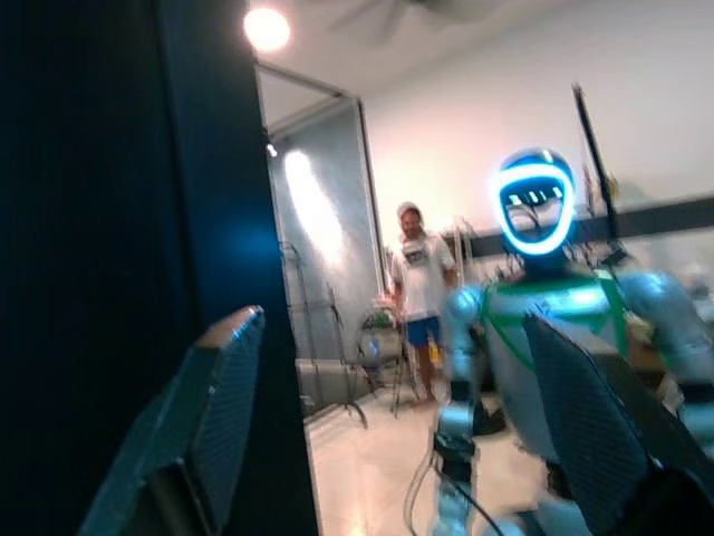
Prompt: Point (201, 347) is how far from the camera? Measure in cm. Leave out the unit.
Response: 8.5

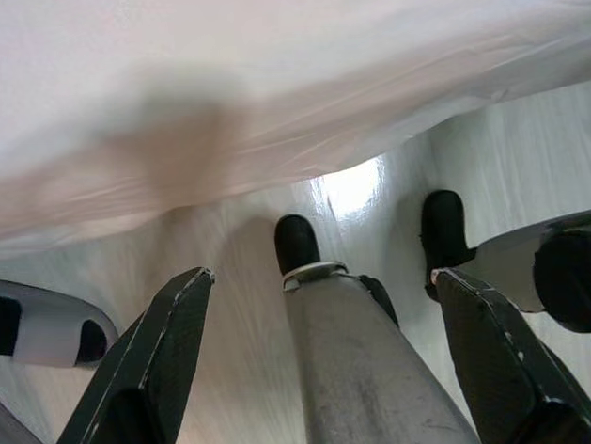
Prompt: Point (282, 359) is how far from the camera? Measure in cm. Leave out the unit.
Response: 64.7

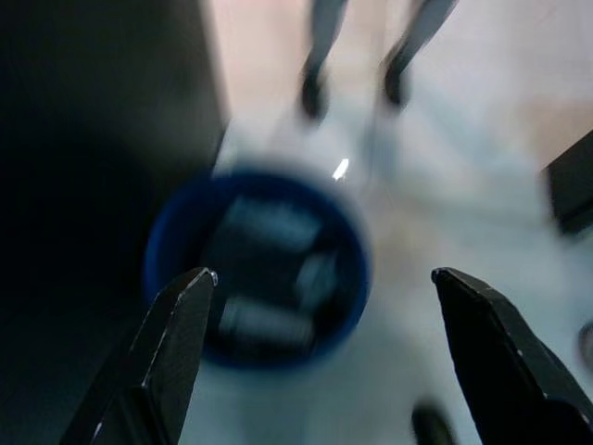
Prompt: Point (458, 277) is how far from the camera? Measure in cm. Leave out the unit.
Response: 9.6

